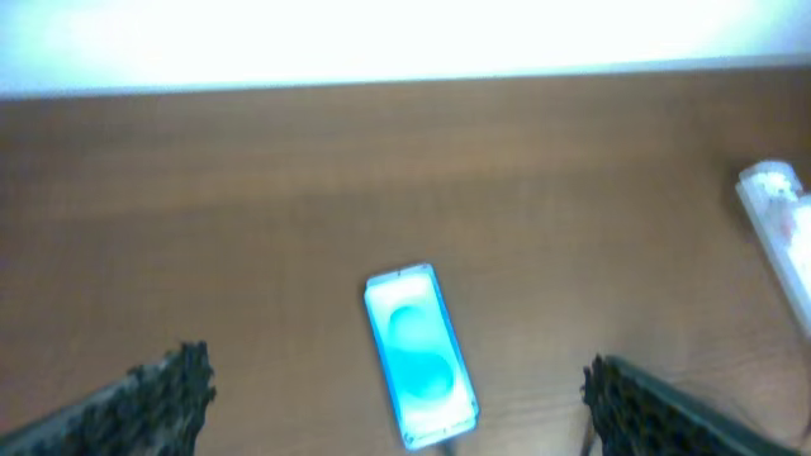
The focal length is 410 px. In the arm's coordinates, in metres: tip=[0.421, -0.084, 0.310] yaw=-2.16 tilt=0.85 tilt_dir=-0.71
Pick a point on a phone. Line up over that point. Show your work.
Phone: pixel (435, 404)
Where the gripper would land: (358, 391)
Gap right in the image ~ 0.072 m
Gap up in the image ~ -0.011 m
Image right, in the arm's axes = (cos(yaw), sin(yaw)) = (cos(-2.16), sin(-2.16)) = (-0.556, -0.831)
Image up, in the arm's axes = (-sin(yaw), cos(yaw)) = (0.831, -0.556)
Move = gap right * image right + gap up * image up = 0.072 * (-0.556, -0.831) + (-0.011) * (0.831, -0.556) = (-0.049, -0.054) m
Goal = tip + move = (0.421, -0.084) + (-0.049, -0.054) = (0.372, -0.138) m
Length of the move = sqrt((-0.049)**2 + (-0.054)**2) = 0.073 m
Lined up before moving (within 0.02 m)? 0.073 >= 0.02, so no
